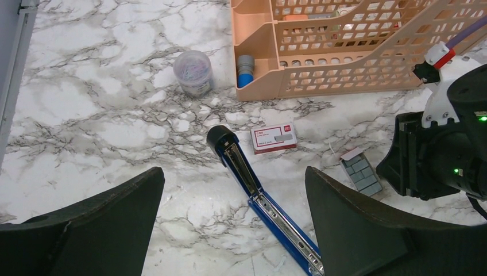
How far should the hand move laterally to line up with the small red-and-white cardboard box at (273, 137)? (Unit: millimeters) Digits only. Use signs: + is left.
-51
Lateral shift needed to align the end effector with the peach perforated plastic organiser at (349, 53)? (Unit: millimeters) Digits only. Positive means left.
-197
Give me the depth of the small red-and-white cardboard box at (273, 137). (Unit: millimeters) Digits only.
390
